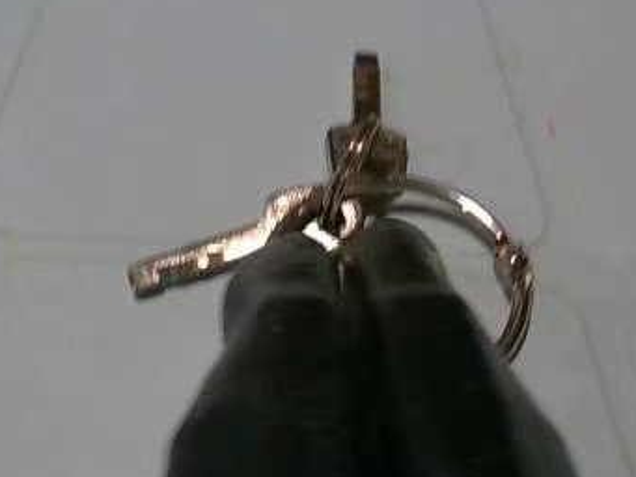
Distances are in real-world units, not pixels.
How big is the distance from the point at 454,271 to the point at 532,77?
54 mm

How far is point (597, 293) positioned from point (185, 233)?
0.067m

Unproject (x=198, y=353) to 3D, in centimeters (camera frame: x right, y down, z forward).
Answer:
(-1.8, 1.7, 11.4)

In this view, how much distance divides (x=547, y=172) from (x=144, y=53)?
0.094m

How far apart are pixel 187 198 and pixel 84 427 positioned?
47 mm

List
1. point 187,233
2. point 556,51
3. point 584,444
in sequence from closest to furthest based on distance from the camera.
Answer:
point 584,444 → point 187,233 → point 556,51

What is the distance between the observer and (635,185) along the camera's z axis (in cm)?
13.0

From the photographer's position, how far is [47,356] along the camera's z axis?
0.116 meters

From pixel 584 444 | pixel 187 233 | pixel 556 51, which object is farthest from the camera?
pixel 556 51

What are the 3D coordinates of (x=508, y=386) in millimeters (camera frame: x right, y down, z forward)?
(19, 15, 75)

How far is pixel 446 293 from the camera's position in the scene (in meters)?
0.086

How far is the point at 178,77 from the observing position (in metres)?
0.164

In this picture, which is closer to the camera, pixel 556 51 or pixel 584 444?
pixel 584 444

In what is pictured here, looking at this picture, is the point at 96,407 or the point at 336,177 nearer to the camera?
the point at 96,407

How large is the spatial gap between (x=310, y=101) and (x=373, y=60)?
15mm

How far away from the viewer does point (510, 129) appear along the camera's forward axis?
0.142 metres

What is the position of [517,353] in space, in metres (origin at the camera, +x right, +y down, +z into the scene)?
(0.028, 0.016, 0.109)

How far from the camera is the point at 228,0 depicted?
0.608ft

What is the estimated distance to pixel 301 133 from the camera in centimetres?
14.6

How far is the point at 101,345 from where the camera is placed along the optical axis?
11.6 centimetres

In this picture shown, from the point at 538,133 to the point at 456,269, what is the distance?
0.037 m

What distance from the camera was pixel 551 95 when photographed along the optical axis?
0.148 metres

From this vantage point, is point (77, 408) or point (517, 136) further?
point (517, 136)
